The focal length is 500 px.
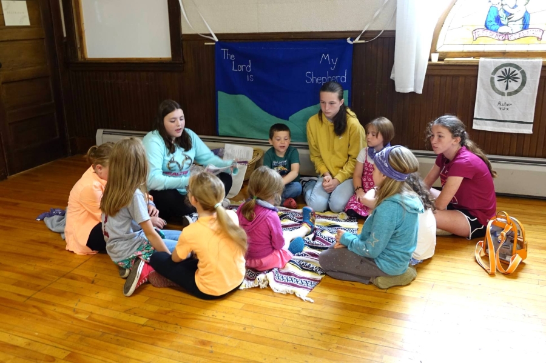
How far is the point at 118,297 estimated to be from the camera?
8.26ft

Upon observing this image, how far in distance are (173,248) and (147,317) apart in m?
0.48

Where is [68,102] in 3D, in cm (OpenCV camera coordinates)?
(-205, -79, 502)

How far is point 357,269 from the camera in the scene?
2.55 meters

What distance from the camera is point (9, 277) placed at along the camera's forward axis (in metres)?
2.73

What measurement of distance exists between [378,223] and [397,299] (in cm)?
39

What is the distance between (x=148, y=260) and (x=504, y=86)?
2.71 metres

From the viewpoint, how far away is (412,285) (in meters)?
2.55

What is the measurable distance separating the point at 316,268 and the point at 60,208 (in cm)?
203

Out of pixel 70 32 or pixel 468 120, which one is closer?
pixel 468 120

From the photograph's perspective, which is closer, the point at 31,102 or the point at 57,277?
the point at 57,277

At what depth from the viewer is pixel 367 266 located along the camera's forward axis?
8.27 feet

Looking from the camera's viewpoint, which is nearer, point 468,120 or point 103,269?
point 103,269

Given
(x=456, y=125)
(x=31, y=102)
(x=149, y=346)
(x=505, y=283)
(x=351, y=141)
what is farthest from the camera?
(x=31, y=102)

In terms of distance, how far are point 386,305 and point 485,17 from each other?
2368 millimetres

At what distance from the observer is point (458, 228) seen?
3.05m

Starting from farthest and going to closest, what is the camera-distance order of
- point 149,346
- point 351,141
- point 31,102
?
1. point 31,102
2. point 351,141
3. point 149,346

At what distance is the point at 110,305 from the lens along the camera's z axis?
2.44 metres

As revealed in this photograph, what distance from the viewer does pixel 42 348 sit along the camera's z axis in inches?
83.8

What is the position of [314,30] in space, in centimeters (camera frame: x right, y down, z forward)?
(33, -119, 393)

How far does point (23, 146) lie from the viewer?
4562 millimetres

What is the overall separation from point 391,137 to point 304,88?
991 millimetres

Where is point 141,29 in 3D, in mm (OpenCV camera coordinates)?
(-1193, -1377, 4512)
